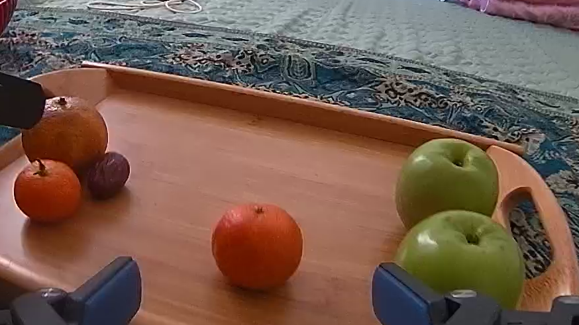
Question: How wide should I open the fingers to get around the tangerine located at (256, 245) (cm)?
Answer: 4.0 cm

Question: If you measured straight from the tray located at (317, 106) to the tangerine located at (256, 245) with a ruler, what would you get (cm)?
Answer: 19.2 cm

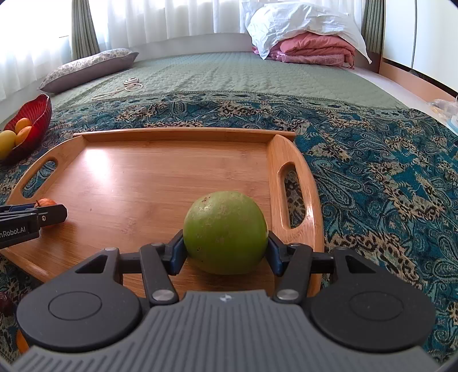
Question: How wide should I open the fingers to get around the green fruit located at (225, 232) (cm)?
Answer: 4.6 cm

